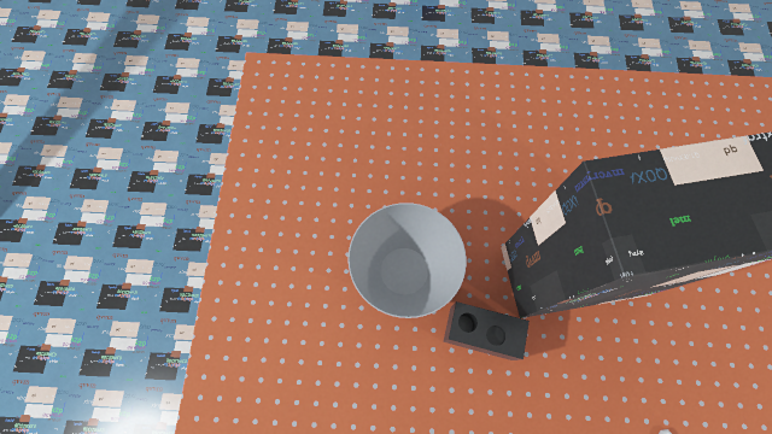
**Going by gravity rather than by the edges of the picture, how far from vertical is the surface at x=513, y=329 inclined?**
90°

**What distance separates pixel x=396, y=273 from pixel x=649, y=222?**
0.261 m

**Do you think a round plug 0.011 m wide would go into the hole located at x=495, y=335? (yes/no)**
yes

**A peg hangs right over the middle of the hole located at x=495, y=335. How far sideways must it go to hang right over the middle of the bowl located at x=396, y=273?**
0.110 m

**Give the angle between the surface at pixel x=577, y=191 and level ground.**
90°

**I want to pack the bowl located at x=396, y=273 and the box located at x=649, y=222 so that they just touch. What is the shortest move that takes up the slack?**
0.054 m

